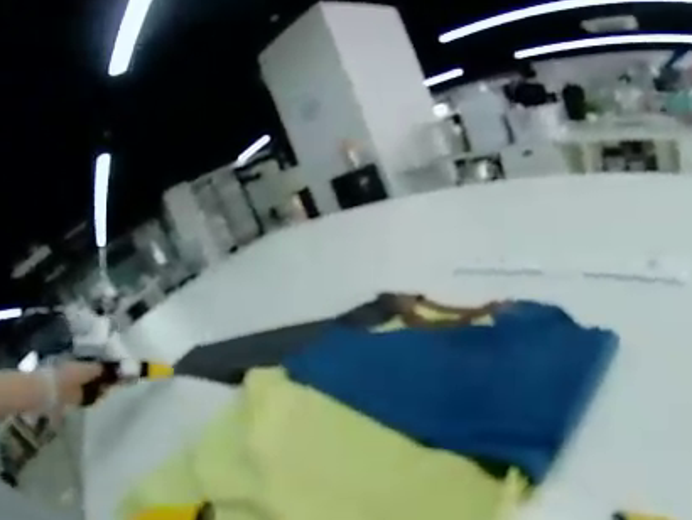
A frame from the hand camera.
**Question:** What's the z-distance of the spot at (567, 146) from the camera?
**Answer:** 2083mm

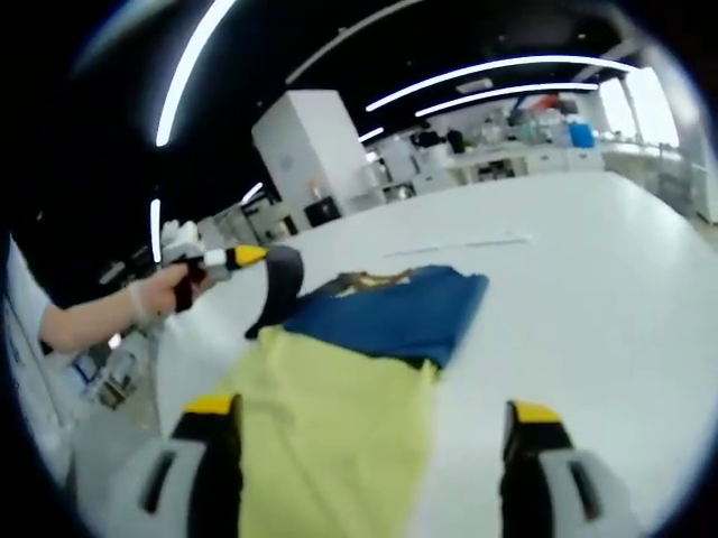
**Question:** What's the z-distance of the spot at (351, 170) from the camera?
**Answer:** 2875mm

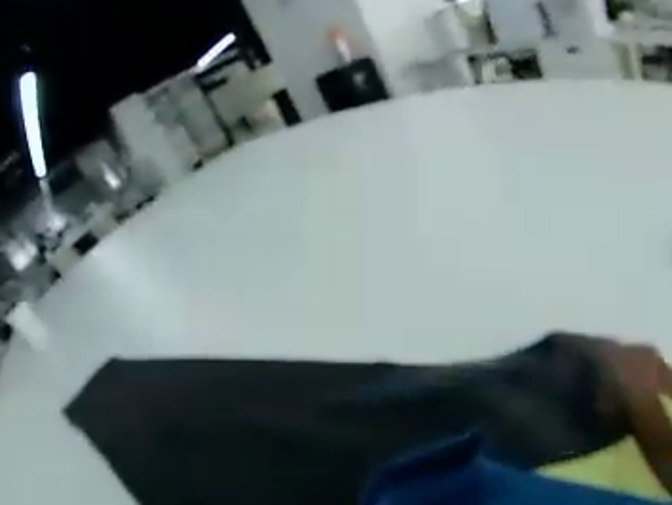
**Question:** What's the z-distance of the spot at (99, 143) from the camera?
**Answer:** 4686mm

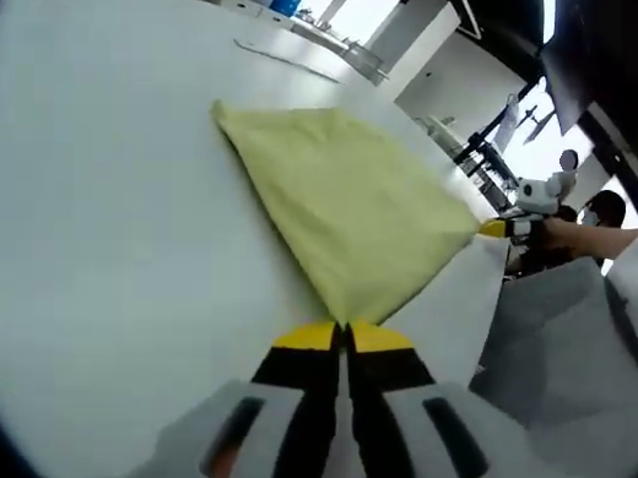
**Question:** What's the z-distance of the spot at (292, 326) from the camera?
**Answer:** 121mm

